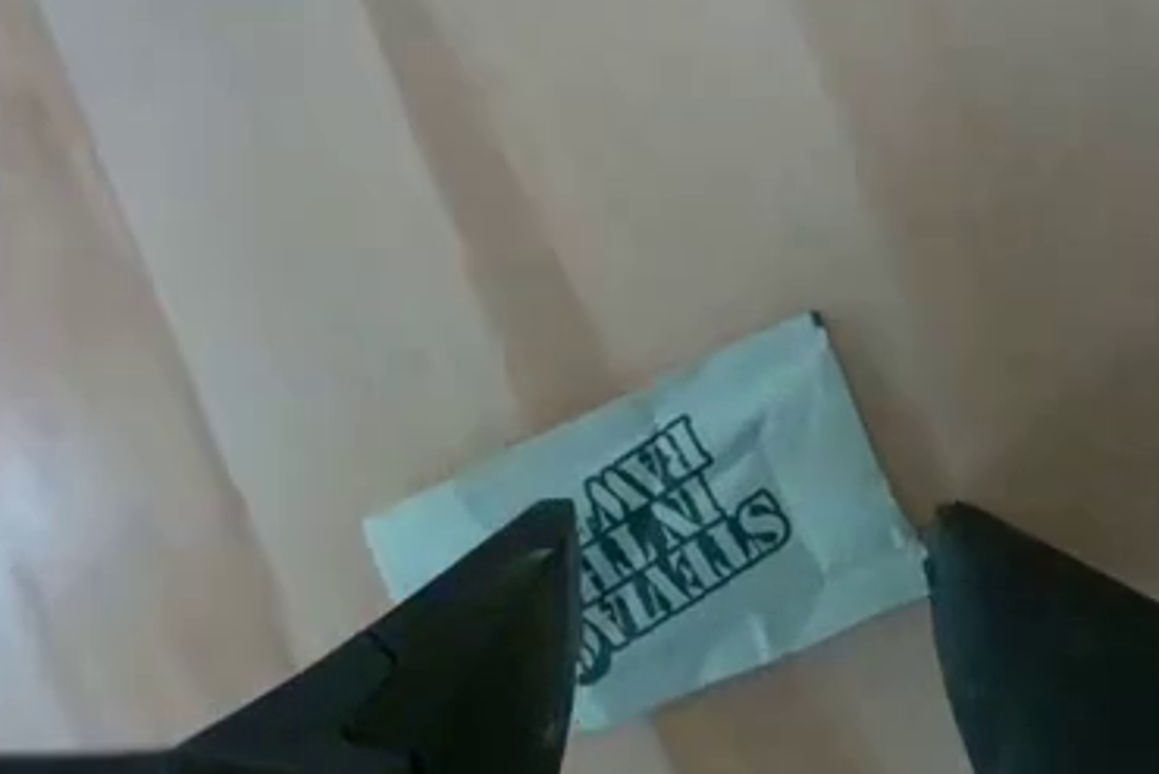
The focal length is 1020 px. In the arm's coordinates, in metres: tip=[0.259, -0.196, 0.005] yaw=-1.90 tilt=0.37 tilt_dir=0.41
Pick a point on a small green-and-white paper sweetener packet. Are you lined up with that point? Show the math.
Small green-and-white paper sweetener packet: pixel (750, 546)
Spot straight below the gripper: (757, 547)
Offset right in the picture ~ 0.000 m
Offset up in the picture ~ 0.001 m
Picture right, in the arm's axes = (cos(yaw), sin(yaw)) = (cos(-1.90), sin(-1.90)) = (-0.323, -0.946)
Picture up, in the arm's axes = (-sin(yaw), cos(yaw)) = (0.946, -0.323)
Move = offset right * picture right + offset up * picture up = 0.000 * (-0.323, -0.946) + 0.001 * (0.946, -0.323) = (0.001, 0.000) m
New position = tip + move = (0.259, -0.196) + (0.001, 0.000) = (0.260, -0.196) m
Distance to move = sqrt(0.001**2 + 0.000**2) = 0.001 m
Lined up (within 0.02 m)? 0.001 < 0.02, so yes
